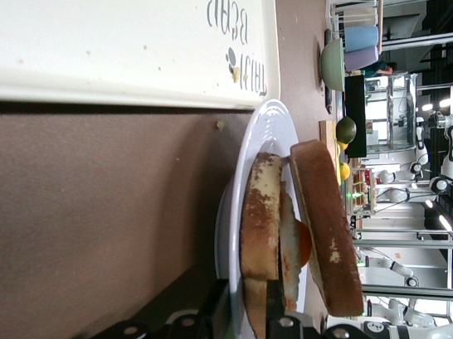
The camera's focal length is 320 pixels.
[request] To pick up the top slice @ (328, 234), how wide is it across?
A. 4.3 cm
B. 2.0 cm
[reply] B. 2.0 cm
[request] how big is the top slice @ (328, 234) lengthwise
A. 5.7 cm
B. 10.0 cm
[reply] B. 10.0 cm
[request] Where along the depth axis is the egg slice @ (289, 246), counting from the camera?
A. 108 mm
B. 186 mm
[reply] B. 186 mm
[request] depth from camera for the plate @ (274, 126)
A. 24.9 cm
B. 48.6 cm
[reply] A. 24.9 cm
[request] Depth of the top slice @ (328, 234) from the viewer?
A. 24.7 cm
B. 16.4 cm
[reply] B. 16.4 cm
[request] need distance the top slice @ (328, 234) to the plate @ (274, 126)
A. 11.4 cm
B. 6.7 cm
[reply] A. 11.4 cm
